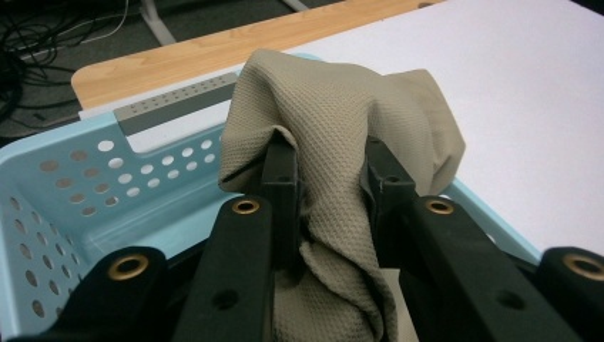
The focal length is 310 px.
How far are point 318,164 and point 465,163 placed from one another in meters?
0.26

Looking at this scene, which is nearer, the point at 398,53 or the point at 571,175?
the point at 571,175

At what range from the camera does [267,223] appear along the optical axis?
0.227ft

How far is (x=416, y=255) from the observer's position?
7.5 cm

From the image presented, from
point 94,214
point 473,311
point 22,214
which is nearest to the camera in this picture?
point 473,311

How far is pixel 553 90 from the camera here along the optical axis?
0.40m

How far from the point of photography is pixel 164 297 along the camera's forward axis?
63mm

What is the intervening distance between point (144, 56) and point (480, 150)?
0.40 m

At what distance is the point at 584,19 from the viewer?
0.54 metres

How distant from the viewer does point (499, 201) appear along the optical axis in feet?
0.91

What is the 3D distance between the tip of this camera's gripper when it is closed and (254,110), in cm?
3.0

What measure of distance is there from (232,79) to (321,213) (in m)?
0.15

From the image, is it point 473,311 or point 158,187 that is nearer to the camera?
point 473,311

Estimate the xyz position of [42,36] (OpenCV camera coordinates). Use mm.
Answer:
(-1193, -619, 1408)

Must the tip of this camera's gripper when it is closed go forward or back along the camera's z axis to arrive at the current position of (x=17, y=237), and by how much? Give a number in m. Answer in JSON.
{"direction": "forward", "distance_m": 0.035}

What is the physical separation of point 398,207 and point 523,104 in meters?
0.39

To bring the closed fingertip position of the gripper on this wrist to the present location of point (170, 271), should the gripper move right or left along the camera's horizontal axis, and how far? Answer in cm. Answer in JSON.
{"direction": "left", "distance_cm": 3.3}

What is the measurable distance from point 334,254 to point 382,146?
0.04 m

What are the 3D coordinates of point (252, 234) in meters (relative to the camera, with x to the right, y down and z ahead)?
(-0.010, 0.013, 0.065)

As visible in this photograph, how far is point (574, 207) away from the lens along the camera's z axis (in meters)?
0.28

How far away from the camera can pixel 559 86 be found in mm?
408

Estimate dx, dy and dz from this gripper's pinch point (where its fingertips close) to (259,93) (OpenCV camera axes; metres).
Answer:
(-0.020, -0.024, 0.006)

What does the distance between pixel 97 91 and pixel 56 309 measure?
0.27 m

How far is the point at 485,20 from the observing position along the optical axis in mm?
502

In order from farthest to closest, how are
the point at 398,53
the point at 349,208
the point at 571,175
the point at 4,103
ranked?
the point at 4,103
the point at 398,53
the point at 571,175
the point at 349,208

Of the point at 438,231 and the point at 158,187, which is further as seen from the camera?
the point at 158,187

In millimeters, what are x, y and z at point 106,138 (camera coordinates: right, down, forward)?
(-116, -19, 182)
